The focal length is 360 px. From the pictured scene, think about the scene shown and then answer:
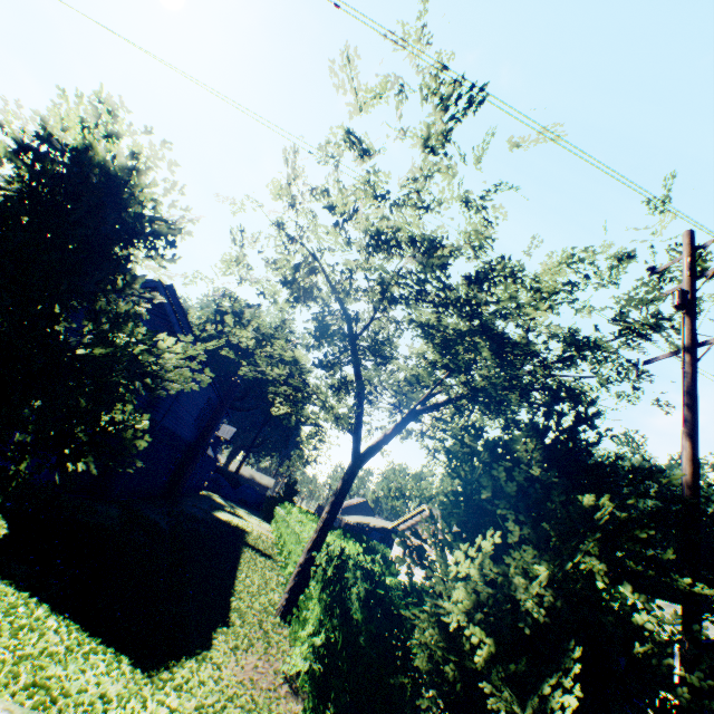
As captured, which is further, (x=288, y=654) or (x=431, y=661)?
(x=288, y=654)

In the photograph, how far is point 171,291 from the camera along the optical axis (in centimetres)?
1695

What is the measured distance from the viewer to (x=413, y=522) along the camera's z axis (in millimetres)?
29047

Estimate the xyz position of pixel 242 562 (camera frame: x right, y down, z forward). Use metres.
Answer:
(-4.73, 8.52, 14.78)

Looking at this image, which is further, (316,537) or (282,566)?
(282,566)

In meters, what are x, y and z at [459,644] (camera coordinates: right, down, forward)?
(1.18, 3.32, 4.12)

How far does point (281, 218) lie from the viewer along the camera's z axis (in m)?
12.2

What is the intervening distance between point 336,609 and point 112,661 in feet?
13.4

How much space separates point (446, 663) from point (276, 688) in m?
5.71

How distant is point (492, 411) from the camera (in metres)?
13.2

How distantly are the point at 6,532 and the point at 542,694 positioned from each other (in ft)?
39.3

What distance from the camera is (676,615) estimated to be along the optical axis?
320 cm

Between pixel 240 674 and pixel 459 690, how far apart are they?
640 centimetres

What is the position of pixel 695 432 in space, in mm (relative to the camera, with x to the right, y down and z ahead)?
(5717, 1271, 6027)

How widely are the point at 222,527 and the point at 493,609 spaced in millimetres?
21564

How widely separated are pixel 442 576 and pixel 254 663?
272 inches

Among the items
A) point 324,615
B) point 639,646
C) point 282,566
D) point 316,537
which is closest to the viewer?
point 639,646

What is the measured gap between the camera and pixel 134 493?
17.3 m

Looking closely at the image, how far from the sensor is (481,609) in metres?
3.71

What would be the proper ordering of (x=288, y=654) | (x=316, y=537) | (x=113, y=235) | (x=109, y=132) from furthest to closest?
(x=316, y=537), (x=288, y=654), (x=113, y=235), (x=109, y=132)

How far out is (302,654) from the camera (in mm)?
9000

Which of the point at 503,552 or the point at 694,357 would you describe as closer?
the point at 503,552

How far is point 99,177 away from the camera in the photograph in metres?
4.15
